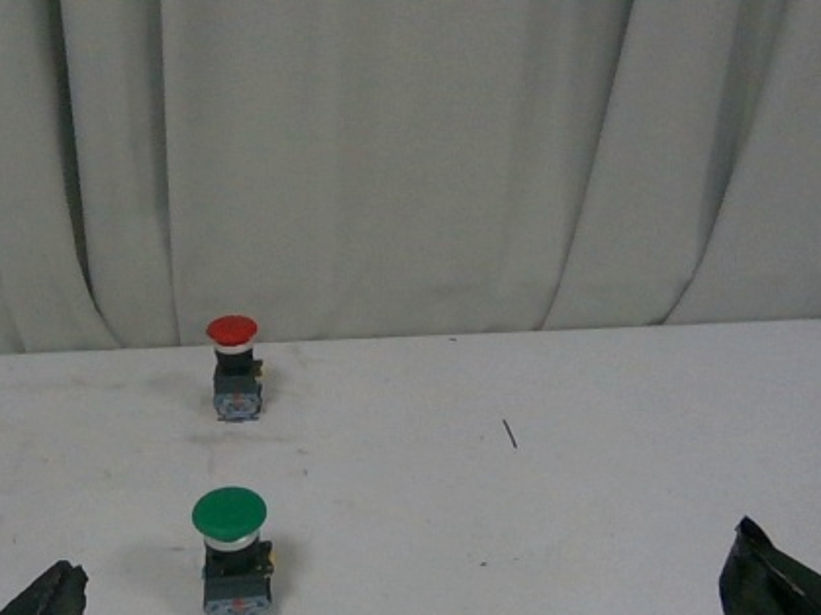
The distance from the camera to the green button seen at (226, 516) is 40 cm.
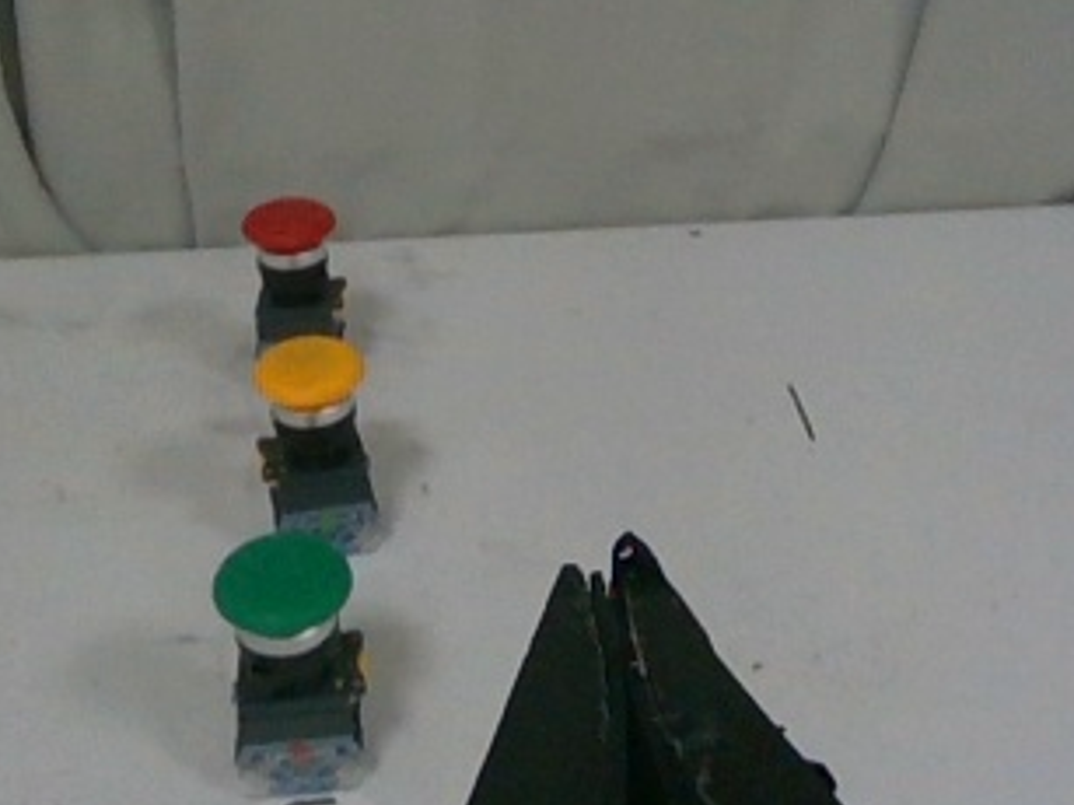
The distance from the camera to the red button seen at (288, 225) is 56 cm.
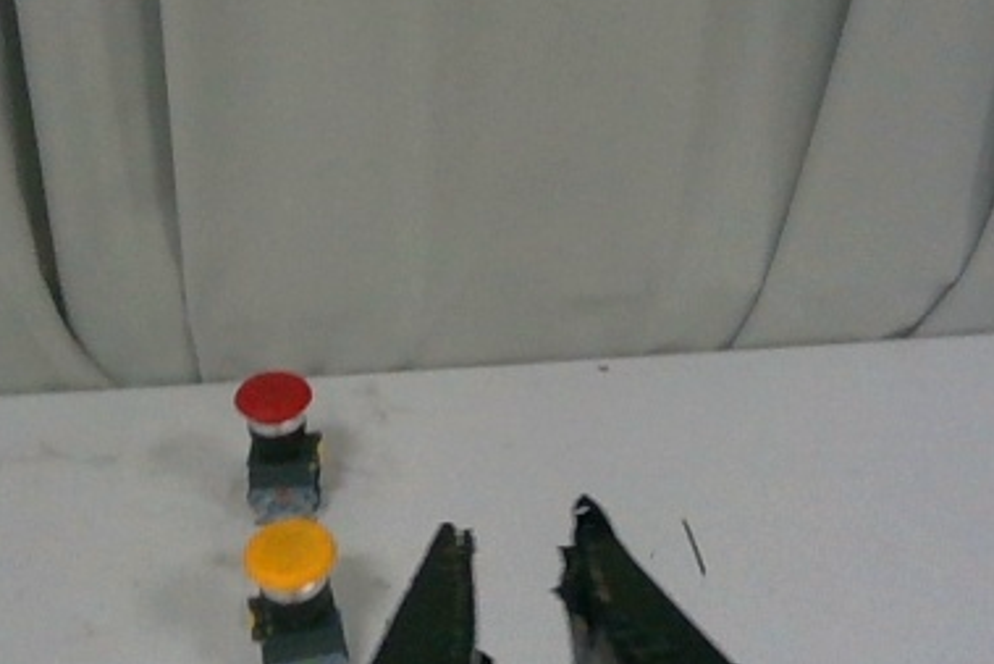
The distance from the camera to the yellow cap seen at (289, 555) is 42 cm.
